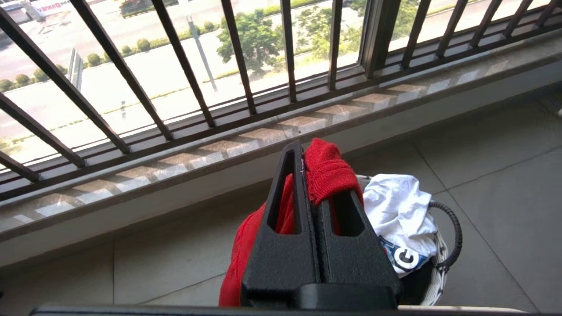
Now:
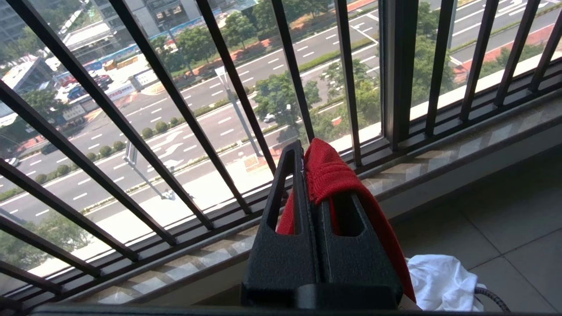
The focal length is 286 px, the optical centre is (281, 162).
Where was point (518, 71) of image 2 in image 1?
[496, 16]
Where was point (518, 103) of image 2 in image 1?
[491, 47]
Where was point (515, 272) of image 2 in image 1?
[455, 204]
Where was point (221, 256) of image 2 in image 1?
[180, 169]
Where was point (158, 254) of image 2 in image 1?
[108, 161]
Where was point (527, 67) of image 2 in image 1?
[505, 14]
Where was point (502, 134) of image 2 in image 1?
[470, 76]
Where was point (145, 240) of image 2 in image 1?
[96, 147]
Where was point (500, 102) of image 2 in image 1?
[475, 44]
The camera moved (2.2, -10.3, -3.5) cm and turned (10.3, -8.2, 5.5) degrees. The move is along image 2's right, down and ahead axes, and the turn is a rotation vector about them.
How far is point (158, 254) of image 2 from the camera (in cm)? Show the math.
Match in image 1: (108, 161)
Lens distortion: small
With the camera's turn undone = (108, 161) rotated by (-10.3, 8.2, -5.5) degrees = (160, 225)
Disparity in y = 225 − 254 = -29 px
Pixels from centre = 225 − 162 = 63 px
Depth = (focal length × move down − pixels from centre × move ahead) / disparity = (286 × (-10.3) − 63 × (-3.5)) / (-29) = (-2945.8 − (-220.5)) / (-29) = -2725.3 / (-29) = 94.0 cm
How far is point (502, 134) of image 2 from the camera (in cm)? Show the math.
Match in image 1: (470, 76)
Lens distortion: small
With the camera's turn undone = (470, 76) rotated by (-10.3, 8.2, -5.5) degrees = (517, 103)
Disparity in y = 103 − 134 = -31 px
Pixels from centre = 103 − 162 = -59 px
Depth = (focal length × move down − pixels from centre × move ahead) / disparity = (286 × (-10.3) − (-59) × (-3.5)) / (-31) = (-2945.8 − 206.5) / (-31) = -3152.3 / (-31) = 101.7 cm
